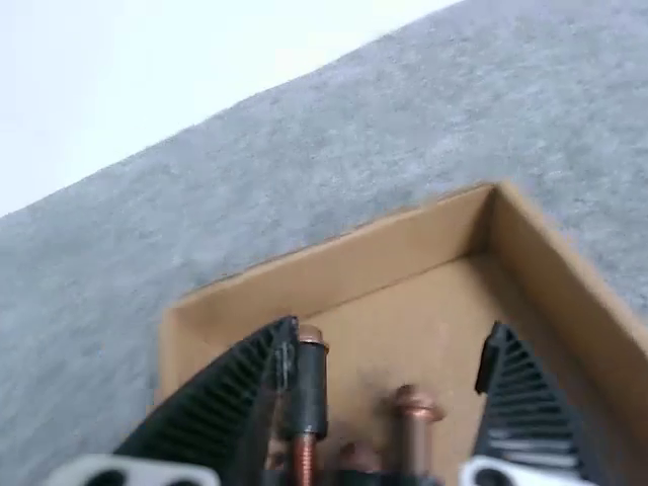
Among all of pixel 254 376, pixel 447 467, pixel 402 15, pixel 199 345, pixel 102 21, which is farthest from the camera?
pixel 402 15

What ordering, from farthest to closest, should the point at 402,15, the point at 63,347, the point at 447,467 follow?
the point at 402,15, the point at 63,347, the point at 447,467

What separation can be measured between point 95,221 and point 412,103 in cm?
24.3

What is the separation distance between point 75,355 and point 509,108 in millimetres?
300

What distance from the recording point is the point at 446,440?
0.172 metres

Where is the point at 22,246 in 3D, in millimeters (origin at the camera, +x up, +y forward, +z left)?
(-2, 329, 226)

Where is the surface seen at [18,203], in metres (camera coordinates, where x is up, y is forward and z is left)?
(0.032, 0.355, 0.247)

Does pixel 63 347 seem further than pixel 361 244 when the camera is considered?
Yes

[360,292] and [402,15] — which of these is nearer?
[360,292]

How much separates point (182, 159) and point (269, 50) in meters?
0.112

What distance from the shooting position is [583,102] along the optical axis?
28.6 centimetres

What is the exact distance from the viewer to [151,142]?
371mm

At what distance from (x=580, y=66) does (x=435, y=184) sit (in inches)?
5.73

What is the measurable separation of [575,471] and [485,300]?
5.33 inches

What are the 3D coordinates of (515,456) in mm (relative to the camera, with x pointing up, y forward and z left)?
(-36, 78, -30)

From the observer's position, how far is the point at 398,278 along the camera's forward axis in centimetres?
22.5

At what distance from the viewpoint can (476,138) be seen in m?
0.288

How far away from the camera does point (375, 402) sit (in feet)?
0.620

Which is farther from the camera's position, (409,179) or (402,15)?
(402,15)

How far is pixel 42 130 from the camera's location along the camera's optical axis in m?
0.330

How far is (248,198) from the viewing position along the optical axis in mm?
304

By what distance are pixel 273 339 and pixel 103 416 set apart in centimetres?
15.2

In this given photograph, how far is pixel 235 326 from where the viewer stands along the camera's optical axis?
0.211 meters
